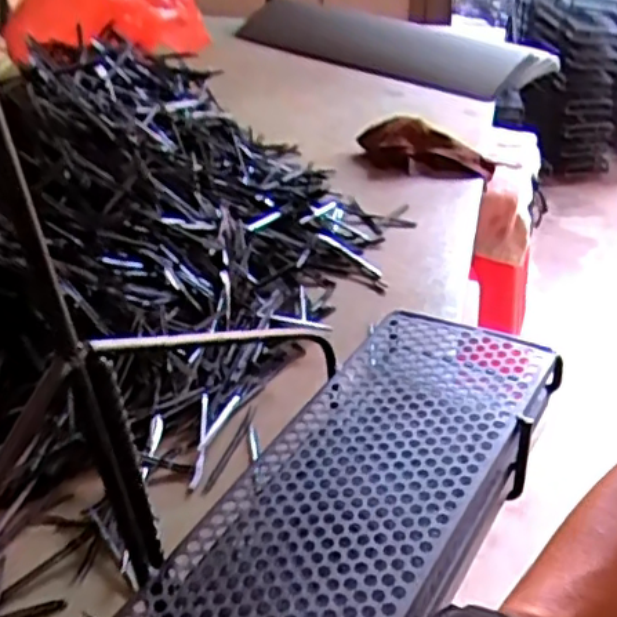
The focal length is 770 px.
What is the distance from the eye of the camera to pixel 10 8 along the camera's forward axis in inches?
54.14

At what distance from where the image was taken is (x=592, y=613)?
0.294 m

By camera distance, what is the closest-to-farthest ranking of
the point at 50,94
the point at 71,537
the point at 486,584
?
the point at 71,537 < the point at 50,94 < the point at 486,584

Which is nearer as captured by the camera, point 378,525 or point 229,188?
point 378,525

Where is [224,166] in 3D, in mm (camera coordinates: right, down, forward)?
(-95, -161, 902)

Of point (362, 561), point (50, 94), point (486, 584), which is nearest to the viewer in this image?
point (362, 561)

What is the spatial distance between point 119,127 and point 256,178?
0.231 metres

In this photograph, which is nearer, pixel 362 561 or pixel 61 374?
pixel 61 374

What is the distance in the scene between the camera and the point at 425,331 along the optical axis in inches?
24.06

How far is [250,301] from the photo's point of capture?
773mm

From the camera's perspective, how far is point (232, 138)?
3.065 feet

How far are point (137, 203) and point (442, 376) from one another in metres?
0.358

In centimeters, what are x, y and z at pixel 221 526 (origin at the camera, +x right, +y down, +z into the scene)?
(-5.3, 13.3, 46.9)

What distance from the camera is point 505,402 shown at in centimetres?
53.7

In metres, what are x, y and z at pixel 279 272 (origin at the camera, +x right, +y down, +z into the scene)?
(-0.030, -0.037, 0.811)

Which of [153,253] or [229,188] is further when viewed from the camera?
[229,188]

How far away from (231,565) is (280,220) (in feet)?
1.626

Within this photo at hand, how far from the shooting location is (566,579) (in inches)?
11.93

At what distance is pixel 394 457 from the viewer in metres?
0.499

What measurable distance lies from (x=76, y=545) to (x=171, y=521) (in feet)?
0.224

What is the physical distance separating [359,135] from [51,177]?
0.491m

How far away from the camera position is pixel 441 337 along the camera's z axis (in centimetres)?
60.3

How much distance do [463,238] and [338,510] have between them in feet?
1.559
